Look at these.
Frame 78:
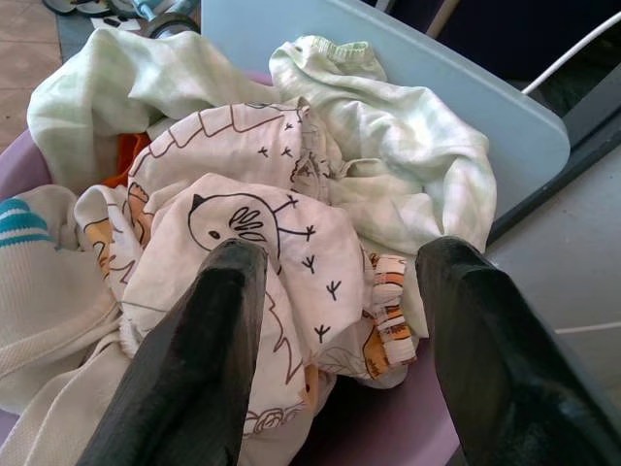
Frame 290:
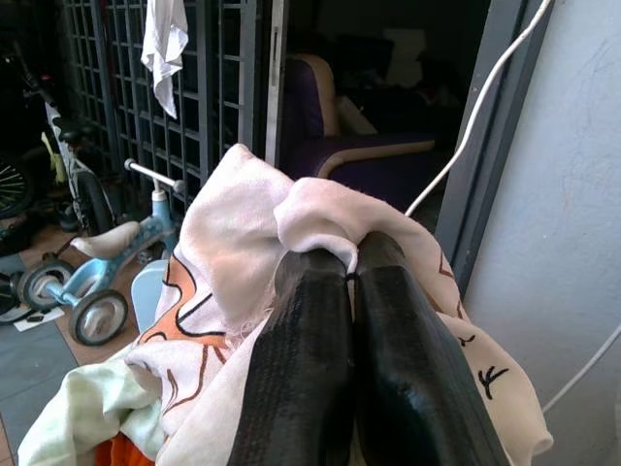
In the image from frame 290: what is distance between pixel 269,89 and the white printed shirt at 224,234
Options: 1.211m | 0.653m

1.211m

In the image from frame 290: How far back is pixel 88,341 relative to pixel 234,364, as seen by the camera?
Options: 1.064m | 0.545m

1.064m

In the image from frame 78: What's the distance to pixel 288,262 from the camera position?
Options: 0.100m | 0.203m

0.203m

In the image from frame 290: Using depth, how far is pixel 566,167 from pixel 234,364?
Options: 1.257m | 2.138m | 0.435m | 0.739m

0.739m

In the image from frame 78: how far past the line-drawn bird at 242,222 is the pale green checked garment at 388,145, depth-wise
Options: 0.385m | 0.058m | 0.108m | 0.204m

0.108m

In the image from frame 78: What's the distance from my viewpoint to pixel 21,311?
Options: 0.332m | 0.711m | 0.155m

0.155m

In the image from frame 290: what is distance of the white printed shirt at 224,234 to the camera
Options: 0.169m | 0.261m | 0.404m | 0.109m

0.109m

